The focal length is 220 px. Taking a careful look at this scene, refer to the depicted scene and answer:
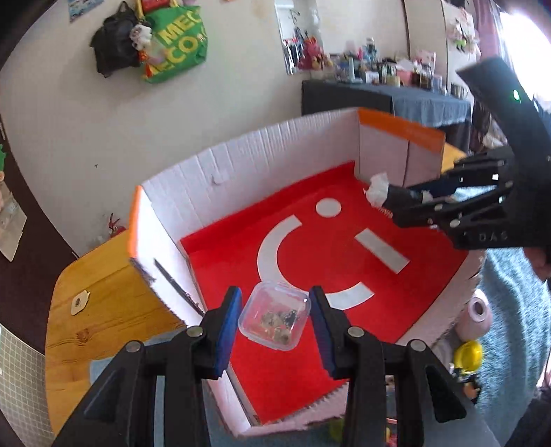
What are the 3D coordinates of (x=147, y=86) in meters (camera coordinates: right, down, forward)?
(-0.619, -0.680, 0.744)

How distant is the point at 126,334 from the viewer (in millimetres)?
171

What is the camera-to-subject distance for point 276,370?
13.4 cm

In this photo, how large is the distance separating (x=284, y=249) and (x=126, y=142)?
1.026 metres

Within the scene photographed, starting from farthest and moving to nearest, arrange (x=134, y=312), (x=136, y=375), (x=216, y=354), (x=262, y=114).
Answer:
1. (x=262, y=114)
2. (x=134, y=312)
3. (x=216, y=354)
4. (x=136, y=375)

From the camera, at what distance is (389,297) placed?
163 millimetres

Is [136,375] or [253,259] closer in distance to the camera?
[136,375]

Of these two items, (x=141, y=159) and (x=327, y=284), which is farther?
(x=141, y=159)

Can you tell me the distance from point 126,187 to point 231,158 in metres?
0.975

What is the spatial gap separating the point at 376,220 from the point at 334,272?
90 mm

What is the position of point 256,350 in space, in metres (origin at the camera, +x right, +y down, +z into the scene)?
(-0.015, 0.101, 0.149)

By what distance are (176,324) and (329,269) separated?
16.0 cm

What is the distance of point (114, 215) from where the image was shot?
0.884m

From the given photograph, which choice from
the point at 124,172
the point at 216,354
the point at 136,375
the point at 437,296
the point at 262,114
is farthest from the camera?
the point at 262,114

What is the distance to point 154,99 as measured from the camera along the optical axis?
2.647ft

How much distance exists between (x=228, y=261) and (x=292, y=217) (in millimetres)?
92

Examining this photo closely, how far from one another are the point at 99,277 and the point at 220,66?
1.171 m

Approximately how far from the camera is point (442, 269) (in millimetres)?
168

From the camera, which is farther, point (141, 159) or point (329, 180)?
point (141, 159)

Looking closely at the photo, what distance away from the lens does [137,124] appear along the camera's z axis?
801 mm

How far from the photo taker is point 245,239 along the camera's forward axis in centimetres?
24.5

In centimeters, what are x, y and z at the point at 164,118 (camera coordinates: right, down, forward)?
(-56.5, -54.7, 89.2)

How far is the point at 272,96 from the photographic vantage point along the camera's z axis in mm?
1131
